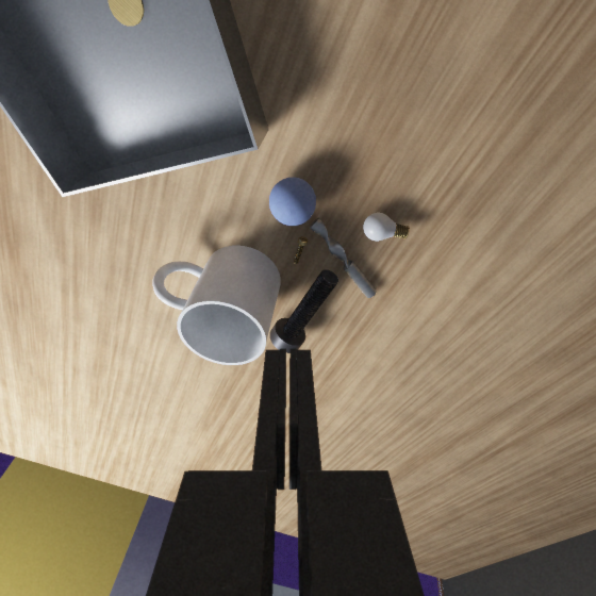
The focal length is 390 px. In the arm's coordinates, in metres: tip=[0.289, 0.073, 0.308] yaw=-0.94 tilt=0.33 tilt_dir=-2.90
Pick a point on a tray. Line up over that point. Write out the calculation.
Tray: pixel (126, 88)
Where the gripper would land: (330, 126)
Error right in the image ≈ -0.160 m
Error up in the image ≈ 0.018 m
Image right, in the arm's axes = (cos(yaw), sin(yaw)) = (cos(-0.94), sin(-0.94)) = (0.590, -0.808)
Image up, in the arm's axes = (-sin(yaw), cos(yaw)) = (0.808, 0.590)
Move = error right × image right + error up × image up = -0.160 × (0.590, -0.808) + 0.018 × (0.808, 0.590) = (-0.080, 0.140) m
Target = tip + move = (0.289, 0.073) + (-0.080, 0.140) = (0.209, 0.213) m
Distance to move = √((-0.080)² + 0.140²) = 0.161 m
Lined up to begin with (within 0.02 m)? 0.161 ≥ 0.02, so no
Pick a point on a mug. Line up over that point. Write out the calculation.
Mug: pixel (228, 285)
Where the gripper would land: (330, 126)
Error right in the image ≈ -0.076 m
Error up in the image ≈ -0.119 m
Image right, in the arm's axes = (cos(yaw), sin(yaw)) = (cos(-0.94), sin(-0.94)) = (0.590, -0.808)
Image up, in the arm's axes = (-sin(yaw), cos(yaw)) = (0.808, 0.590)
Move = error right × image right + error up × image up = -0.076 × (0.590, -0.808) + (-0.119) × (0.808, 0.590) = (-0.141, -0.009) m
Target = tip + move = (0.289, 0.073) + (-0.141, -0.009) = (0.148, 0.064) m
Distance to move = √((-0.141)² + (-0.009)²) = 0.141 m
Lined up to begin with (within 0.02 m)? 0.141 ≥ 0.02, so no
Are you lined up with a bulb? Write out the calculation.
Bulb: pixel (383, 228)
Where the gripper would land: (330, 126)
Error right in the image ≈ 0.053 m
Error up in the image ≈ -0.073 m
Image right, in the arm's axes = (cos(yaw), sin(yaw)) = (cos(-0.94), sin(-0.94)) = (0.590, -0.808)
Image up, in the arm's axes = (-sin(yaw), cos(yaw)) = (0.808, 0.590)
Move = error right × image right + error up × image up = 0.053 × (0.590, -0.808) + (-0.073) × (0.808, 0.590) = (-0.028, -0.086) m
Target = tip + move = (0.289, 0.073) + (-0.028, -0.086) = (0.261, -0.013) m
Distance to move = √((-0.028)² + (-0.086)²) = 0.090 m
Lined up (within 0.02 m)? 0.090 ≥ 0.02, so no
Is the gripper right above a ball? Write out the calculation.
Ball: pixel (292, 201)
Where the gripper would land: (330, 126)
Error right in the image ≈ -0.025 m
Error up in the image ≈ -0.048 m
Image right, in the arm's axes = (cos(yaw), sin(yaw)) = (cos(-0.94), sin(-0.94)) = (0.590, -0.808)
Image up, in the arm's axes = (-sin(yaw), cos(yaw)) = (0.808, 0.590)
Move = error right × image right + error up × image up = -0.025 × (0.590, -0.808) + (-0.048) × (0.808, 0.590) = (-0.054, -0.008) m
Target = tip + move = (0.289, 0.073) + (-0.054, -0.008) = (0.235, 0.065) m
Distance to move = √((-0.054)² + (-0.008)²) = 0.055 m
Lined up (within 0.02 m)? 0.055 ≥ 0.02, so no
